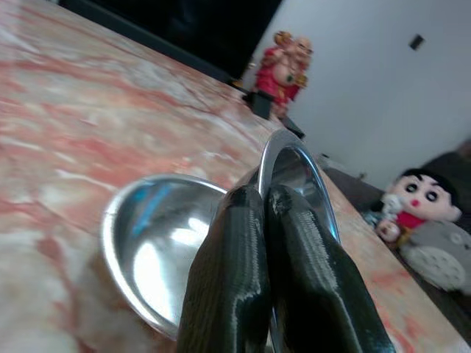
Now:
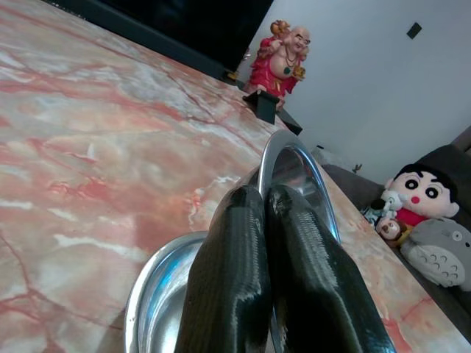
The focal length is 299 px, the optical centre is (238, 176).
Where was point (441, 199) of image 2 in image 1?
[441, 203]
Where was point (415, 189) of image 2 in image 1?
[415, 192]
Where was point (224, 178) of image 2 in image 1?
[213, 153]
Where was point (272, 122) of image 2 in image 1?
[267, 118]
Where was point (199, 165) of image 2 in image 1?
[189, 141]
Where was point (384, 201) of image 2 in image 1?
[383, 204]
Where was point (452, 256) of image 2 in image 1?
[452, 258]
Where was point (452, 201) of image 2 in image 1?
[452, 204]
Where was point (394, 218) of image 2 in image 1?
[394, 221]
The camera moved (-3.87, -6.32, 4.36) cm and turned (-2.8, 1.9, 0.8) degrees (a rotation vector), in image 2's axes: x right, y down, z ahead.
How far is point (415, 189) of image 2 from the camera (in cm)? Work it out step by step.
Same point in image 1: (415, 192)
Lens distortion: small
Corrected for the turn = (415, 192) rotated by (2.8, -1.9, -0.8) degrees = (402, 175)
Shift in y = 175 − 189 = -14 px
Pixels from centre = 175 − 176 = -1 px
Depth = (focal length × move down − pixels from centre × move ahead) ÷ shift = (299 × (-6.32) − (-1) × 4.36) ÷ (-14) = (-1889.68 − (-4.36)) ÷ (-14) = -1885.32 ÷ (-14) = 134.7 cm
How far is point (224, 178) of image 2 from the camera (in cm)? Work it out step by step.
Same point in image 1: (213, 153)
Lens distortion: small
Corrected for the turn = (213, 153) rotated by (2.8, -1.9, -0.8) degrees = (202, 139)
Shift in y = 139 − 178 = -39 px
Pixels from centre = 139 − 176 = -37 px
Depth = (focal length × move down − pixels from centre × move ahead) ÷ shift = (299 × (-6.32) − (-37) × 4.36) ÷ (-39) = (-1889.68 − (-161.32)) ÷ (-39) = -1728.36 ÷ (-39) = 44.3 cm
